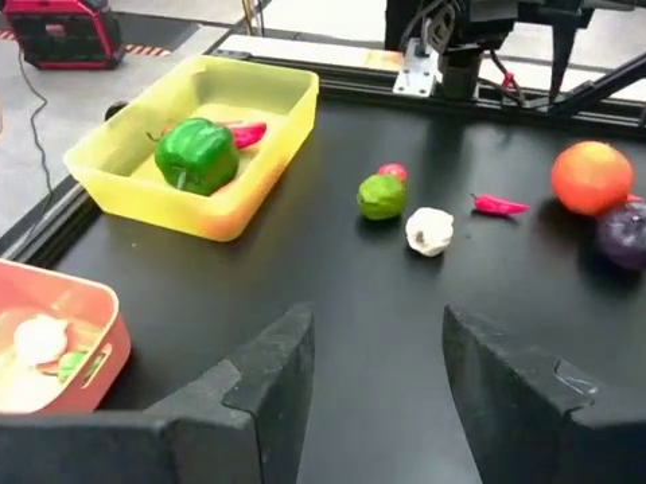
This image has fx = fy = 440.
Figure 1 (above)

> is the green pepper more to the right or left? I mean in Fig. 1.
left
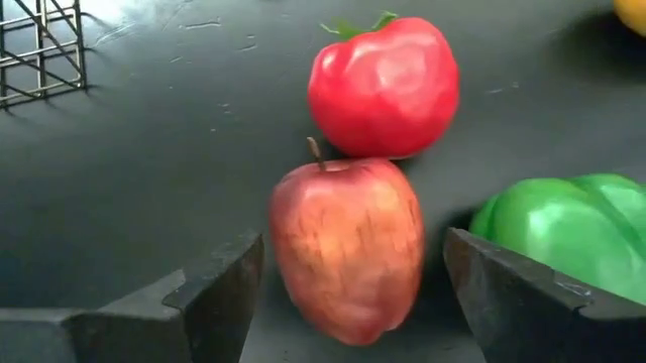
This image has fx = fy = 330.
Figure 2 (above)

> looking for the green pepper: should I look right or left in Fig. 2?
right
